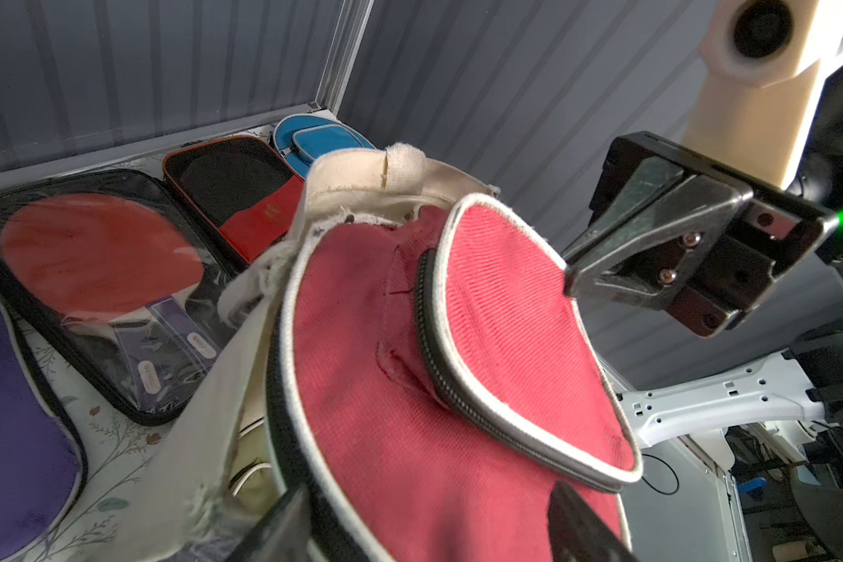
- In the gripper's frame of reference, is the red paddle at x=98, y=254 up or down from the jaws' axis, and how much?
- down: 31 millimetres
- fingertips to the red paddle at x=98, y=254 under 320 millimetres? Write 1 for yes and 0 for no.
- 0
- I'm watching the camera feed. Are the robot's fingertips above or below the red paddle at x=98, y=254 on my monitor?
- below
